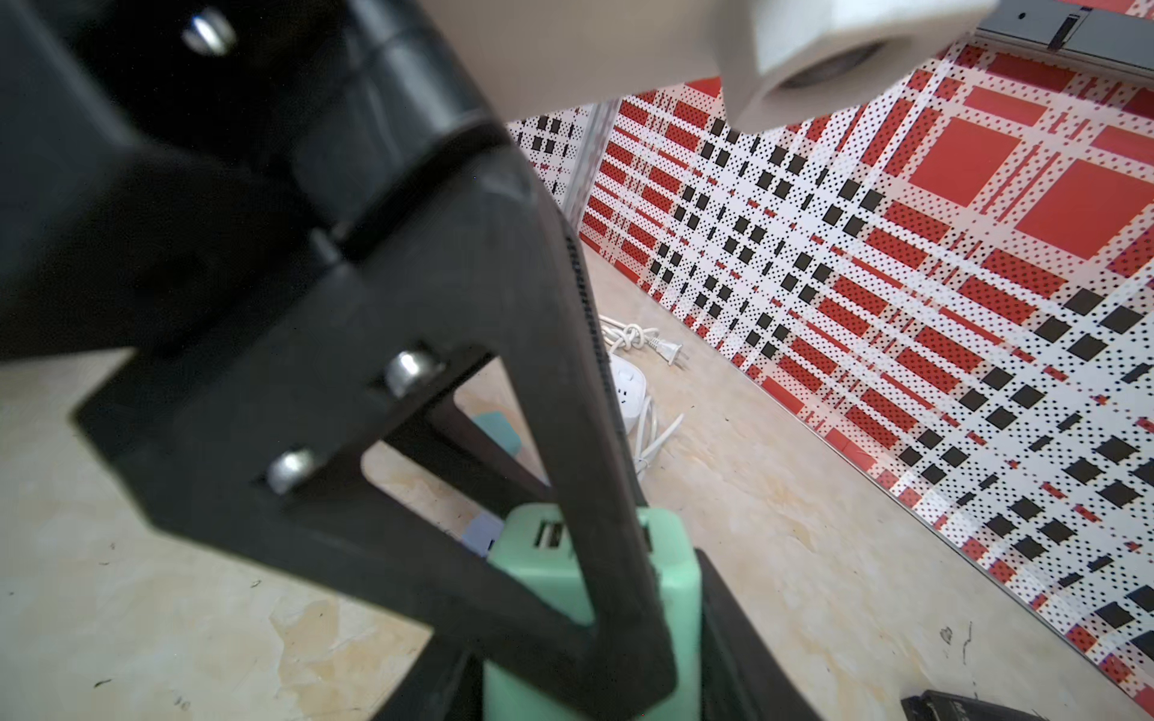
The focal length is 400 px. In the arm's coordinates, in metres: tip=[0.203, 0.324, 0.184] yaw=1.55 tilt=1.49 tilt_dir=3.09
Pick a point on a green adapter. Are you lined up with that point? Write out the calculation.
Green adapter: at (531, 551)
Spot straight below the gripper: below the image
Error right in the image ≈ -0.016 m
Error up in the image ≈ -0.007 m (measured in the arm's xy plane; from this camera angle, the point appears above the landing spot)
Image right, in the arm's axes = (cos(yaw), sin(yaw)) = (cos(1.55), sin(1.55)) = (0.021, 1.000)
Image up, in the arm's axes = (-sin(yaw), cos(yaw)) = (-1.000, 0.021)
Move = error right × image right + error up × image up = -0.016 × (0.021, 1.000) + (-0.007) × (-1.000, 0.021) = (0.007, -0.016) m
Goal = tip + move = (0.203, 0.324) + (0.007, -0.016) = (0.210, 0.308) m
Distance to move = √(0.007² + (-0.016)²) = 0.017 m
Lined up (within 0.02 m)? 0.017 < 0.02, so yes
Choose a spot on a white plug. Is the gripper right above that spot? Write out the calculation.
White plug: at (627, 374)
Spot straight below the gripper: below the image
Error right in the image ≈ 0.105 m
Error up in the image ≈ 0.315 m
Image right, in the arm's axes = (cos(yaw), sin(yaw)) = (cos(1.55), sin(1.55)) = (0.021, 1.000)
Image up, in the arm's axes = (-sin(yaw), cos(yaw)) = (-1.000, 0.021)
Move = error right × image right + error up × image up = 0.105 × (0.021, 1.000) + 0.315 × (-1.000, 0.021) = (-0.313, 0.112) m
Goal = tip + move = (0.203, 0.324) + (-0.313, 0.112) = (-0.110, 0.436) m
Distance to move = √((-0.313)² + 0.112²) = 0.332 m
Lined up (within 0.02 m)? 0.332 ≥ 0.02, so no
